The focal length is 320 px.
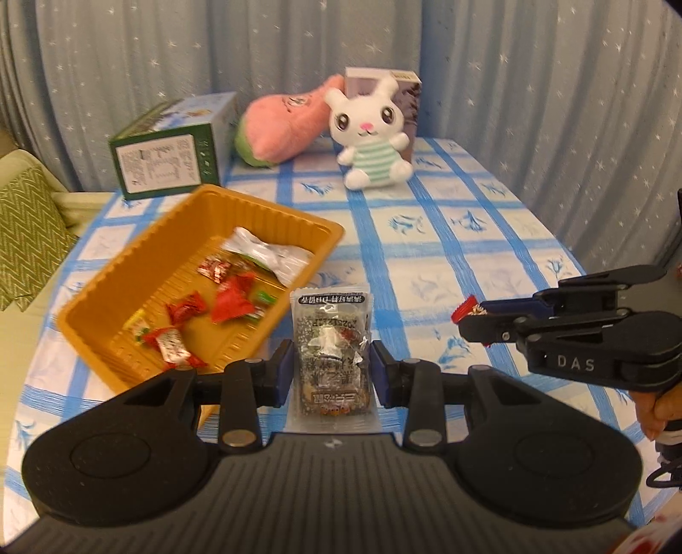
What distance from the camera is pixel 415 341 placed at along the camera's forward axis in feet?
1.060

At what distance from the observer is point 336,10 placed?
556 millimetres

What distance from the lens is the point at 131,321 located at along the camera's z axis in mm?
314

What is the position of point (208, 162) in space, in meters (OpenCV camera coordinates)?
(-0.211, -0.181, 0.488)

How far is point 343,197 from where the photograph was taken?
0.514 meters

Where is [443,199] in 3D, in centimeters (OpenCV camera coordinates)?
(19.1, -12.3, 52.3)

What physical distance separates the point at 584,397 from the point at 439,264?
260mm

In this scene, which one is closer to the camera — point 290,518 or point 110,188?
point 290,518

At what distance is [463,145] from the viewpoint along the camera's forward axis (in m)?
0.766

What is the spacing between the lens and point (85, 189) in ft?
3.308

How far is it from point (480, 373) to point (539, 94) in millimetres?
850

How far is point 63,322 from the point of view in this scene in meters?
0.236

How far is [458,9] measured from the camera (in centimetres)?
52.3

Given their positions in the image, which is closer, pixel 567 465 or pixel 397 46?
pixel 567 465

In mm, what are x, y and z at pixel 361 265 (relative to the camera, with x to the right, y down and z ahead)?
(35, -5, 400)

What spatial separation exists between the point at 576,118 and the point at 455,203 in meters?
0.576

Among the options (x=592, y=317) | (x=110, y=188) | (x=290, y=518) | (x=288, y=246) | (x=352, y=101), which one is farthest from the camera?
(x=110, y=188)

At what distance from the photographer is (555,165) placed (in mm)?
705

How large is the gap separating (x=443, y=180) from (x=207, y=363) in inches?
20.41

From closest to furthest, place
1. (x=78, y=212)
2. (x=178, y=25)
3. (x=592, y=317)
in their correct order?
(x=592, y=317) < (x=178, y=25) < (x=78, y=212)

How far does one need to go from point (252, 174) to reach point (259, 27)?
41.2cm

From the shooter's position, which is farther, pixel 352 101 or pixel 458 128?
pixel 458 128

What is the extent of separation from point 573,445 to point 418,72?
80.4 centimetres
